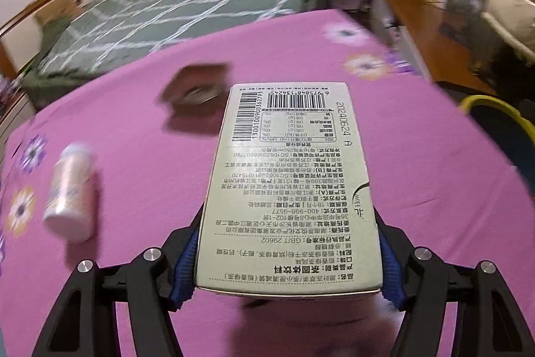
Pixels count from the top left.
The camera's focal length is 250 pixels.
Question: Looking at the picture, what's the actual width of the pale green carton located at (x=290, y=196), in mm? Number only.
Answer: 70

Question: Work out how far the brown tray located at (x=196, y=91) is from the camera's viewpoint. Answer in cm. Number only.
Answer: 23.5

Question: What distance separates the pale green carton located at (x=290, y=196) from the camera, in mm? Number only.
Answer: 100

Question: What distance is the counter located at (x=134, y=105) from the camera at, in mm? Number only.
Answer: 254

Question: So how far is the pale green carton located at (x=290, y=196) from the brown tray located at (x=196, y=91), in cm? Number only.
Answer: 17.9

